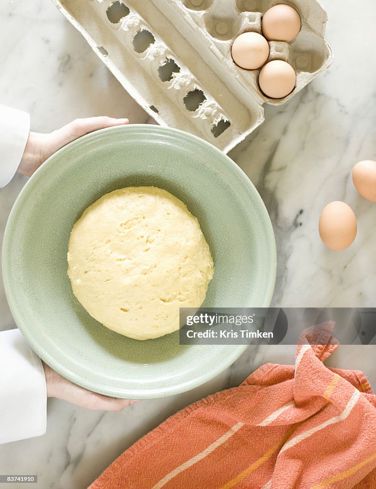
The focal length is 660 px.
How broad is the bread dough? About 16.6 cm across.
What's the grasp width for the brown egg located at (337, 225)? That'd be about 4.6 cm.
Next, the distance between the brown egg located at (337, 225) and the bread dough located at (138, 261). Best guess: 24.6 cm.
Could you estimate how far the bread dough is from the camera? It's roughly 71.6 cm from the lens.
